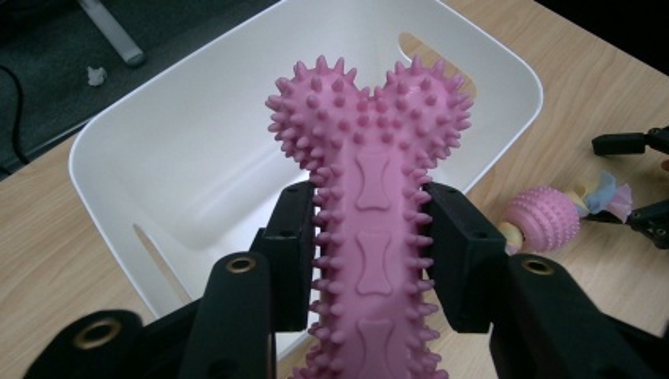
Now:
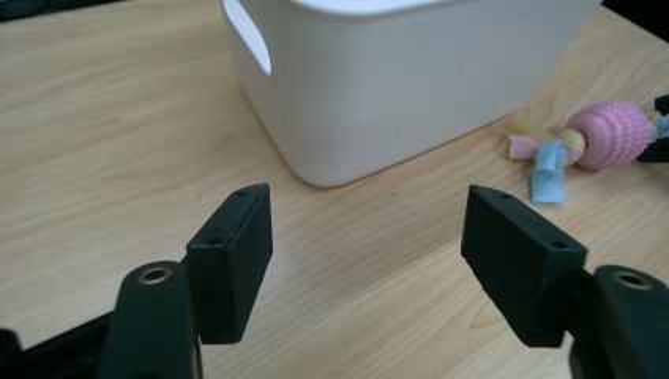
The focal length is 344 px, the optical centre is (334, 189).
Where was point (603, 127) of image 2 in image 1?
[533, 225]
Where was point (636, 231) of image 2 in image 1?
hidden
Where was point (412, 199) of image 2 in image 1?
hidden
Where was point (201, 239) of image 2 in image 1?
on the gripper
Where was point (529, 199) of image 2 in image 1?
hidden
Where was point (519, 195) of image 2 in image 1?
hidden
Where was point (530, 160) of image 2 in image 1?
hidden
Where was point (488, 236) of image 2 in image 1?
on the gripper
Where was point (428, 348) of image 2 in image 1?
out of view
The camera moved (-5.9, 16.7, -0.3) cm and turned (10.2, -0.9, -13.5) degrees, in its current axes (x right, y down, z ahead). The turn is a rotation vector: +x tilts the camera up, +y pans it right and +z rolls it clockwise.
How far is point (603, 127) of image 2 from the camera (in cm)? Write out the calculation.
Match in image 1: (533, 225)
Lens distortion: small
Corrected for the turn = (533, 225) rotated by (-10.2, 0.9, 13.5) degrees = (528, 339)
Parallax in y = 339 - 127 = 212 px
Pixels from centre = 339 - 189 = 150 px
Depth = (focal length · move down - pixels from centre · move ahead) / parallax = (344 · 16.7 - 150 · (-0.3)) / 212 = (5744.8 - (-45)) / 212 = 5789.8 / 212 = 27.3 cm
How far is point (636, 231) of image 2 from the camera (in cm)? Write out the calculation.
Match in image 1: hidden, so can't triangulate
Depth ≈ 27.5 cm
